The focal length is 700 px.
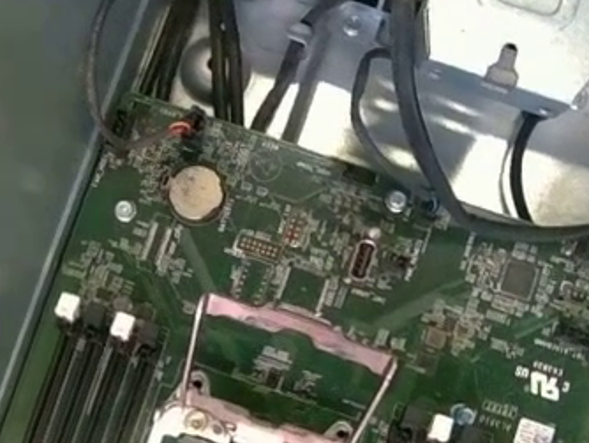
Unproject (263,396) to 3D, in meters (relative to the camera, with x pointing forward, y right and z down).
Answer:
(0.250, -0.011, 0.064)

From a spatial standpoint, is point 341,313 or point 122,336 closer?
point 122,336

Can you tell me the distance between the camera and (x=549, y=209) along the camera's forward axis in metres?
0.277

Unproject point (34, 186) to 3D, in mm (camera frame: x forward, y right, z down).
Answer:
(218, -82, -11)

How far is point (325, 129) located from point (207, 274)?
0.075 meters

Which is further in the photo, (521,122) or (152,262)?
(521,122)

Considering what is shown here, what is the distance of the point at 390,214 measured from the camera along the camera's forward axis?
263 millimetres

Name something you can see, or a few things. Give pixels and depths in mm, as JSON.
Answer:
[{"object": "green motherboard", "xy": [551, 375], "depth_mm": 254}, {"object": "cpu cover", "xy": [286, 375], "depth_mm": 251}]

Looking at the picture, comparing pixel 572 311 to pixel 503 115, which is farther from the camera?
pixel 503 115

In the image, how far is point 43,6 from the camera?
18.6 centimetres

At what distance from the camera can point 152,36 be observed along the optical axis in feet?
0.945

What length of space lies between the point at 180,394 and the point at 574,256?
0.497 feet

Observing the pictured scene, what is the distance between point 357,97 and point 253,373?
11.0cm

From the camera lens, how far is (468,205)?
26.0 cm

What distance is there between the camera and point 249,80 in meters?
0.288

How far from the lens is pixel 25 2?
0.176 meters

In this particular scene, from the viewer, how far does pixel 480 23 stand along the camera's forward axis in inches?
7.43
